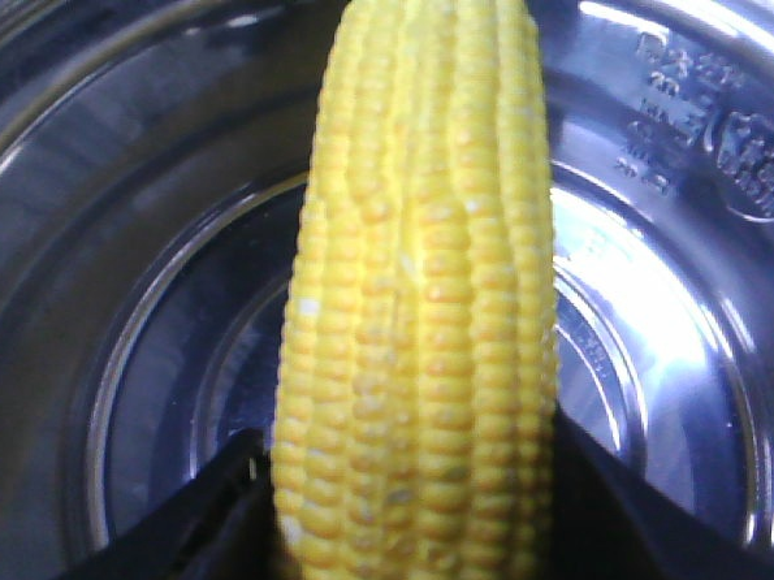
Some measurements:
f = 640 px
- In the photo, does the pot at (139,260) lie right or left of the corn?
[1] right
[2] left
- 2
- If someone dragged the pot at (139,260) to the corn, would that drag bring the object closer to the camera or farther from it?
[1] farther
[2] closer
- 2
